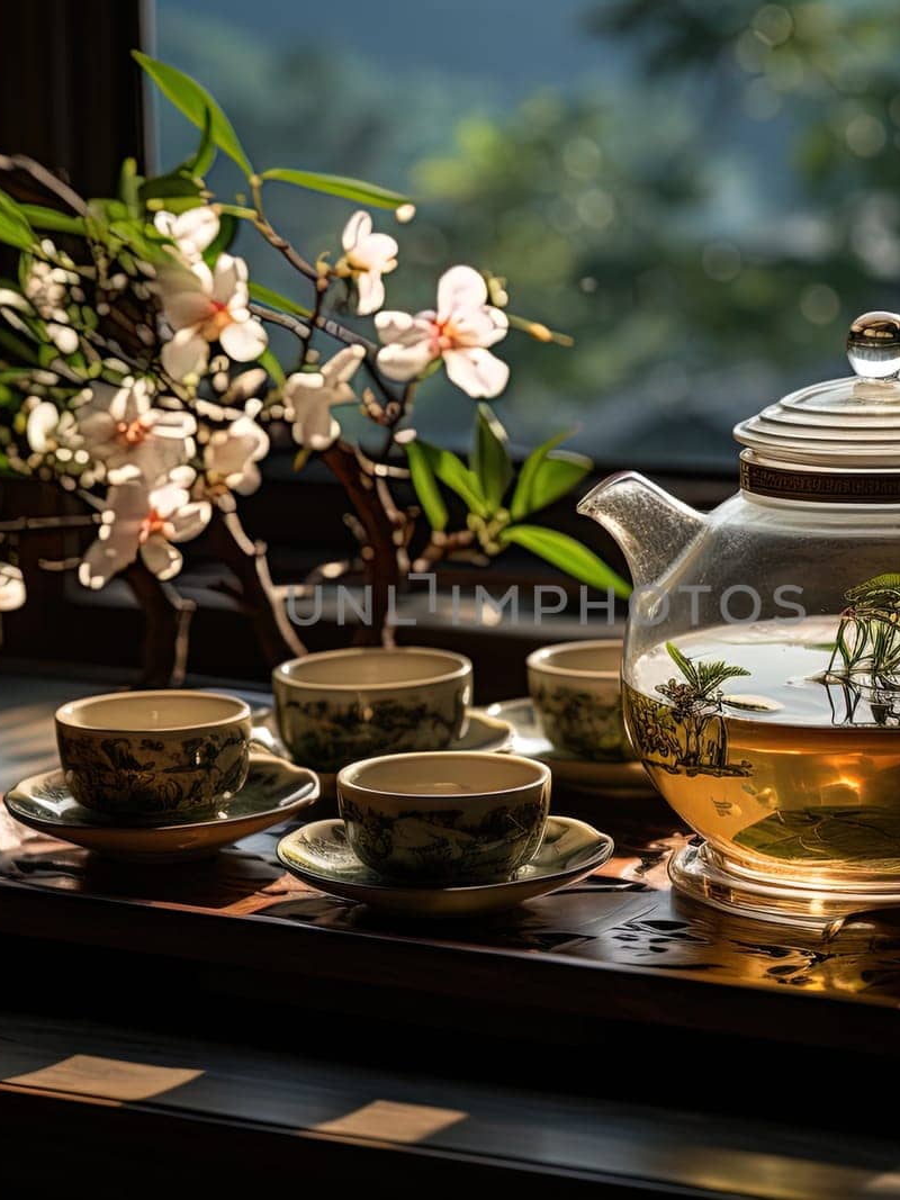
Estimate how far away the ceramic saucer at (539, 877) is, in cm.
128.6
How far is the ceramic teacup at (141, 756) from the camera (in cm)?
133.7
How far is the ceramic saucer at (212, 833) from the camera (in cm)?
133.9
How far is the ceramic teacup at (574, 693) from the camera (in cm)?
142.8
